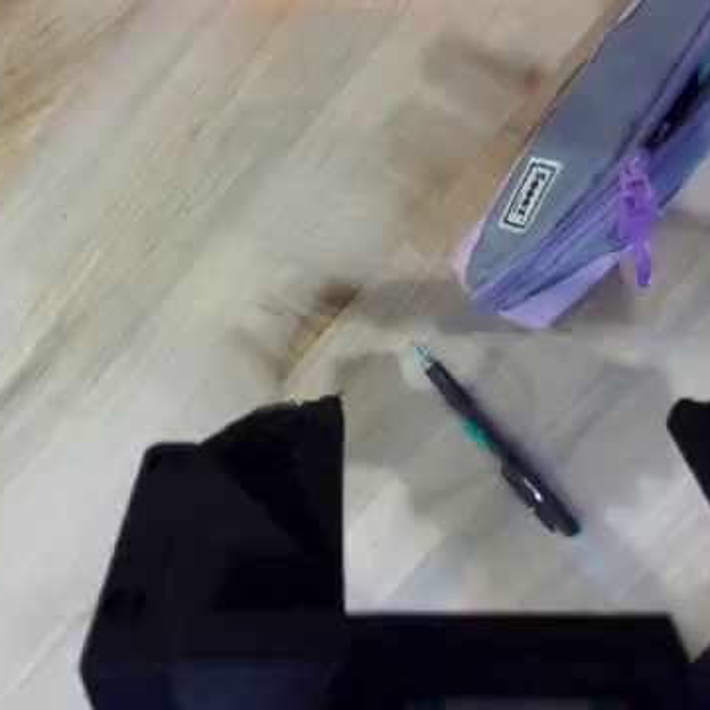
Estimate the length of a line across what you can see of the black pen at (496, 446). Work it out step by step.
True span ≈ 14.0 cm
Opposite edges: (414, 349), (570, 534)
Span in the image = sqrt((570 - 414)^2 + (534 - 349)^2) = 242 px
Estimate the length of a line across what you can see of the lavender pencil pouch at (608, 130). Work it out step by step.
True span ≈ 7.4 cm
Opposite edges: (559, 98), (685, 179)
Span in the image = sqrt((685 - 559)^2 + (179 - 98)^2) = 150 px
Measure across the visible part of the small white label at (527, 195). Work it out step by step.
True span ≈ 3.9 cm
Opposite edges: (509, 229), (547, 160)
Span in the image = sqrt((547 - 509)^2 + (229 - 160)^2) = 79 px
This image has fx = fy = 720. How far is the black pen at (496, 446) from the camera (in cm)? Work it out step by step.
Distance from the camera = focal length * true span / span in the image = 720 * 14.0 / 242 = 41.7 cm
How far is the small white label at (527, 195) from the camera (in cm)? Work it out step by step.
Distance from the camera = focal length * true span / span in the image = 720 * 3.9 / 79 = 35.5 cm
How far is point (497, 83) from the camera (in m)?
0.427
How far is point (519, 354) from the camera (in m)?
0.427
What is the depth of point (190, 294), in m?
0.455
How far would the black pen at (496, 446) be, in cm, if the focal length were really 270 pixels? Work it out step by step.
Distance from the camera = focal length * true span / span in the image = 270 * 14.0 / 242 = 15.6 cm
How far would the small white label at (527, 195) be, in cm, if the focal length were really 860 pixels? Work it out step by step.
Distance from the camera = focal length * true span / span in the image = 860 * 3.9 / 79 = 42.5 cm
